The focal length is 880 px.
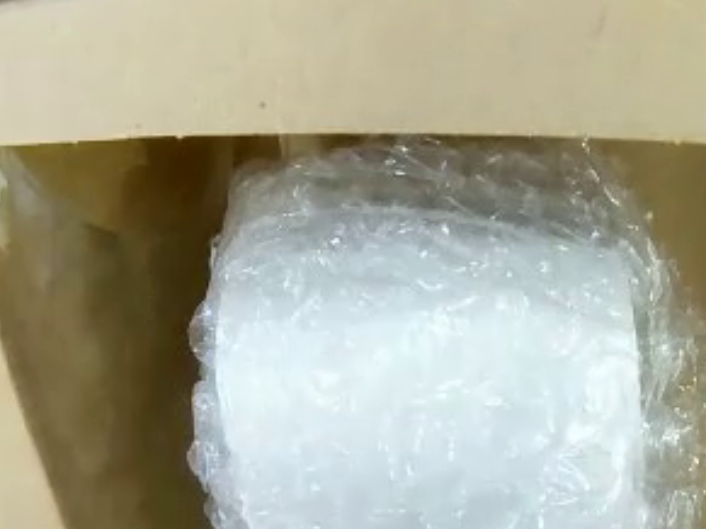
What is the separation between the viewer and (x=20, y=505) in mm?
121

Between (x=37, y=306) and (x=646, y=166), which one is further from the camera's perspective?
(x=646, y=166)

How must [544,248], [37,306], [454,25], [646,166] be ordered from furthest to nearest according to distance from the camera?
[646,166] → [37,306] → [544,248] → [454,25]

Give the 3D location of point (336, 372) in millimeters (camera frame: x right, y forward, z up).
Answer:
(-2, 90, -11)

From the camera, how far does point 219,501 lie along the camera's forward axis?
0.313ft

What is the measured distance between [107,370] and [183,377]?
0.019 meters

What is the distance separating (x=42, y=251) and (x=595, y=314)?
7.0 cm

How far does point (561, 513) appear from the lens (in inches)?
3.46

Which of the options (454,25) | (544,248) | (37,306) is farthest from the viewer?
(37,306)

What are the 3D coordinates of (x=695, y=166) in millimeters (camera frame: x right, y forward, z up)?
(62, 152, 19)

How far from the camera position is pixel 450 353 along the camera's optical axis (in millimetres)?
88

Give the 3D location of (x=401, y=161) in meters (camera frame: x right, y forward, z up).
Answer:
(0.006, 0.104, 0.012)

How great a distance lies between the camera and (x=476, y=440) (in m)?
0.088

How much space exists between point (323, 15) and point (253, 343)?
0.116 ft

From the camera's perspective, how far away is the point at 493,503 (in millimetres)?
88

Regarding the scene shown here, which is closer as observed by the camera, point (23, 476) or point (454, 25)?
point (454, 25)

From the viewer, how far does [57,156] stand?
10.7cm

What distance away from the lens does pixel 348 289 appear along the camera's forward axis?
92 millimetres

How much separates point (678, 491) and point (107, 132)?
0.073 m

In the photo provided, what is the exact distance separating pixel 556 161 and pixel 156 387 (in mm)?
72

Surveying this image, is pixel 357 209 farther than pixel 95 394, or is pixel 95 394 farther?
pixel 95 394

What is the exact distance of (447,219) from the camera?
95 mm

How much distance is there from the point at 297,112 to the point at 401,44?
0.011m
